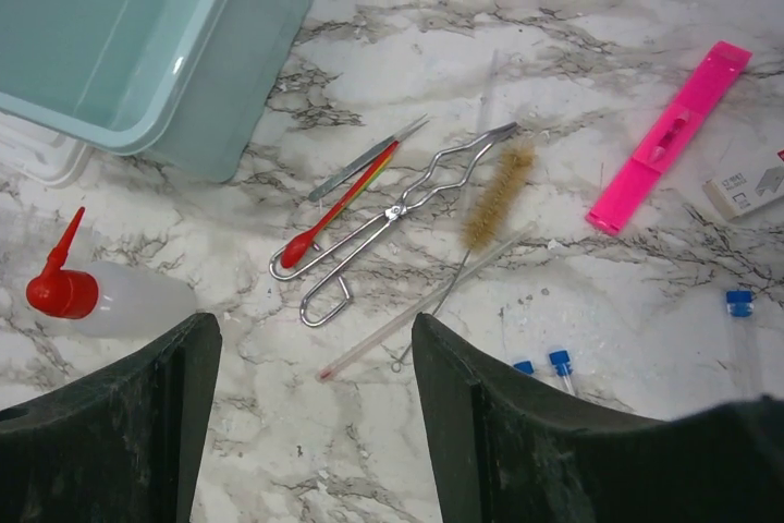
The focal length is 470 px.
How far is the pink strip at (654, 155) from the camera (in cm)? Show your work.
Actual span ≈ 16.0 cm
Endpoints: (600, 229), (736, 46)
Span in pixels = sqrt((736 - 600)^2 + (229 - 46)^2) = 228 px
Depth = focal length * actual span / span in pixels = 470 * 16.0 / 228 = 33.0 cm
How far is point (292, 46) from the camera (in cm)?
45.7
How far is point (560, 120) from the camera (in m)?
0.374
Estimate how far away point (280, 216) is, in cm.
42.8
